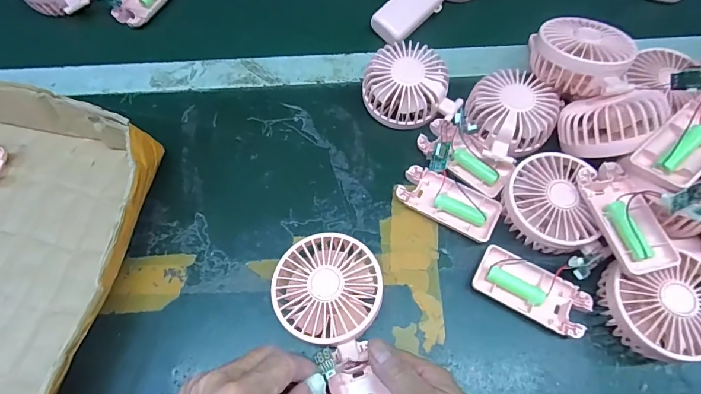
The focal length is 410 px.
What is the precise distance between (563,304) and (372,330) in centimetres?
16.6

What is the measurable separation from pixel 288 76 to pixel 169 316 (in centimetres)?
27.5

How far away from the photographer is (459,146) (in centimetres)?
40.4

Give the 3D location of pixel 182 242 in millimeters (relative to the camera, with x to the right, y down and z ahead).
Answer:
(-157, 43, 380)

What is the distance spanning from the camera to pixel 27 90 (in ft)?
1.263

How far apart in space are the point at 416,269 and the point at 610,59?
25.7 cm

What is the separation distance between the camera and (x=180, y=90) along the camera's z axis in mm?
455

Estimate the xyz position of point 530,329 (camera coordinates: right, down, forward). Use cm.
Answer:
(15.3, 11.3, 34.5)

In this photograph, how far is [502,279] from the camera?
1.177ft

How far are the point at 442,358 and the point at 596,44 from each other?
31.5cm

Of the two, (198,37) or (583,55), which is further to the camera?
(198,37)

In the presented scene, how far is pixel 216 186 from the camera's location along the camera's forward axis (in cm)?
40.7

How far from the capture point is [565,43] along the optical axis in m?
0.374

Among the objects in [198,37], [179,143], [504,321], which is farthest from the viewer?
[198,37]

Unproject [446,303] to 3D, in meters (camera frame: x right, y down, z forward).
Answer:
(0.084, 0.093, 0.355)

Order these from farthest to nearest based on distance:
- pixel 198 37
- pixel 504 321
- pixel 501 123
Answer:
pixel 198 37, pixel 501 123, pixel 504 321

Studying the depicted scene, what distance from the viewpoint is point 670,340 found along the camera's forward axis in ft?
0.990

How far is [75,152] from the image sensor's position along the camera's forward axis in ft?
1.373

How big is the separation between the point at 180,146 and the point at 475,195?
304 millimetres

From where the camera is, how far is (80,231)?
372 mm

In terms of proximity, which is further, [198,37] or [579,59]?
[198,37]

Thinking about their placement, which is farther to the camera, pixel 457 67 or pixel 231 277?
pixel 457 67

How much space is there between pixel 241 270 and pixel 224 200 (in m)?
0.074
